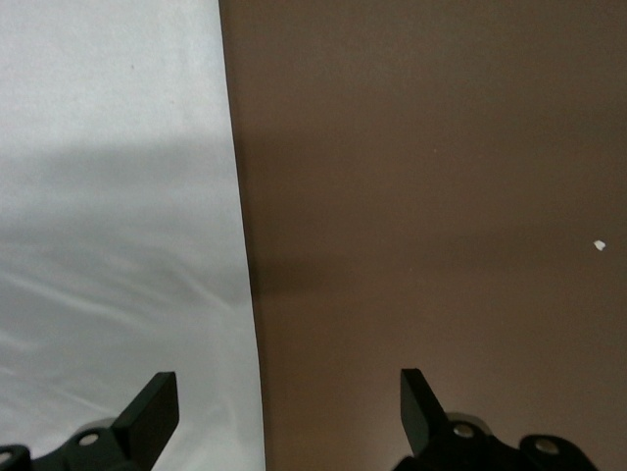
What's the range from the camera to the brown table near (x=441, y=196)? It's 11.7 inches away.
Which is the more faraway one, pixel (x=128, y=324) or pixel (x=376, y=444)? That's pixel (x=376, y=444).
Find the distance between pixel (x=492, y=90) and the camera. I'd say 10.7 inches.
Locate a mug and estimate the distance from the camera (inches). I can't answer that: there isn't a mug in the photo.
